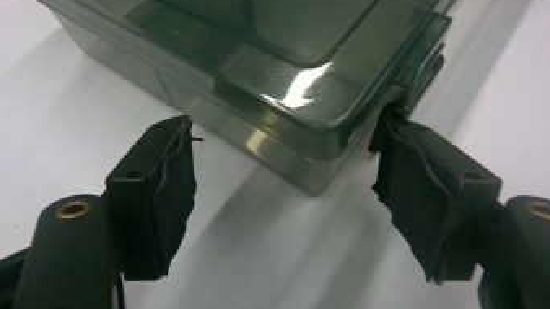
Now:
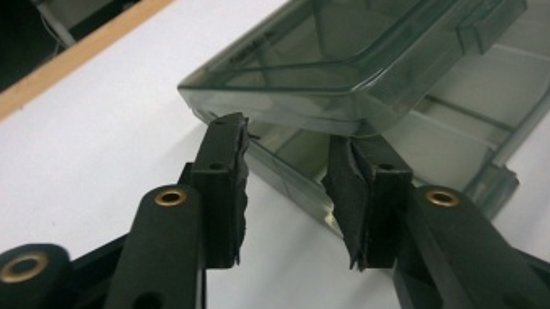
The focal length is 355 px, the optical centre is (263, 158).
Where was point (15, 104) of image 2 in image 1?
out of view
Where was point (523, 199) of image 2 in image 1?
[440, 91]
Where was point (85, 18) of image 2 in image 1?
out of view
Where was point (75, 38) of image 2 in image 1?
out of view
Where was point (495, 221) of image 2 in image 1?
[413, 117]
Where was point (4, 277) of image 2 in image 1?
on the gripper
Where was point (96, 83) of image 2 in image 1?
out of view
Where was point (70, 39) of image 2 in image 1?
out of view
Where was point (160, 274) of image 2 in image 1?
on the gripper
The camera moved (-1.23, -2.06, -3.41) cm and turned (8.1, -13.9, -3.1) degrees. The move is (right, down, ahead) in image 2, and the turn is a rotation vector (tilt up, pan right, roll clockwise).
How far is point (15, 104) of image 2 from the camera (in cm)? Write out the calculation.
Same point in image 1: out of view, so can't triangulate
Depth ≈ 35.5 cm
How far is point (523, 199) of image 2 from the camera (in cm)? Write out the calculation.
Same point in image 1: (440, 91)
Lens distortion: small
Without the rotation = (440, 91) rotated by (-8.1, 13.9, 3.1) degrees = (564, 149)
Shift in y = 149 - 199 = -50 px
Pixels from centre = 149 - 158 = -9 px
Depth = (focal length × move down - pixels from centre × move ahead) / shift = (355 × (-2.06) - (-9) × (-3.41)) / (-50) = (-731.3 - 30.69) / (-50) = -761.99 / (-50) = 15.2 cm
